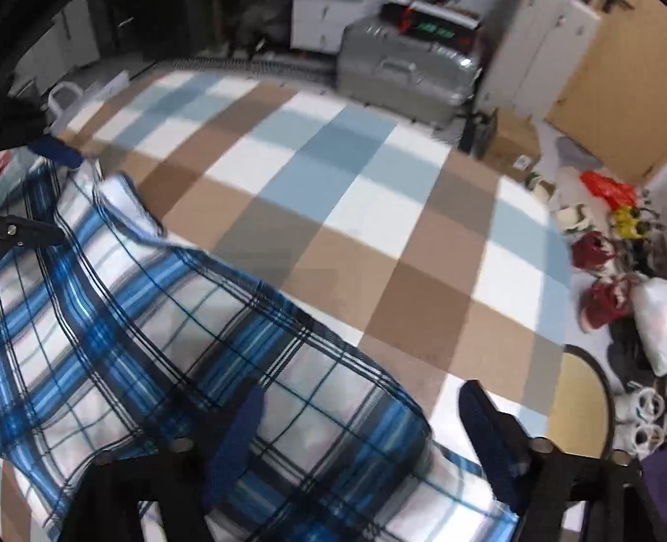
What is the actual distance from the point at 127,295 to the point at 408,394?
7.62 inches

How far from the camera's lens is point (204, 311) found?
17.6 cm

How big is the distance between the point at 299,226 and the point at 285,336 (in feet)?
0.273

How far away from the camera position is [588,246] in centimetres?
68.1

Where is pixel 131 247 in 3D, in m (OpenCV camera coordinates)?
(-0.154, -0.021, 0.195)

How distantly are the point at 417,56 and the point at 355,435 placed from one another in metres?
1.004

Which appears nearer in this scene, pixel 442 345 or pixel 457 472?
pixel 457 472

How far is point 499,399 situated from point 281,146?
267 millimetres

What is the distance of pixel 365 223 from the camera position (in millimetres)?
223

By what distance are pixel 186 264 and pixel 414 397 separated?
16.9 cm

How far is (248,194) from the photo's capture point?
230mm

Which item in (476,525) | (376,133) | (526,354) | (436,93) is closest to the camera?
(476,525)

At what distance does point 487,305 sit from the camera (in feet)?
0.641

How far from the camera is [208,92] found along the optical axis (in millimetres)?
309

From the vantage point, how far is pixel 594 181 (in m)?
0.925

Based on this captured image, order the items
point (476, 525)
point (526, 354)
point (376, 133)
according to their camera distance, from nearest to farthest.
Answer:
1. point (476, 525)
2. point (526, 354)
3. point (376, 133)

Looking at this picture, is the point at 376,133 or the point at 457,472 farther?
the point at 376,133

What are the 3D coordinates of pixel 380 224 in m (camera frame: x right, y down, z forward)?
(0.034, -0.034, 0.223)

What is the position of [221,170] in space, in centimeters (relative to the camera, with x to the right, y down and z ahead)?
(-9.7, -8.8, 24.2)

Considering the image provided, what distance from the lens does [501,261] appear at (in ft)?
0.707

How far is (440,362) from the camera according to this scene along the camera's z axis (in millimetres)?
173

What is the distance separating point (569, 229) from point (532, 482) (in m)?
1.017

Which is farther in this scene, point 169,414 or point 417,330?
point 417,330
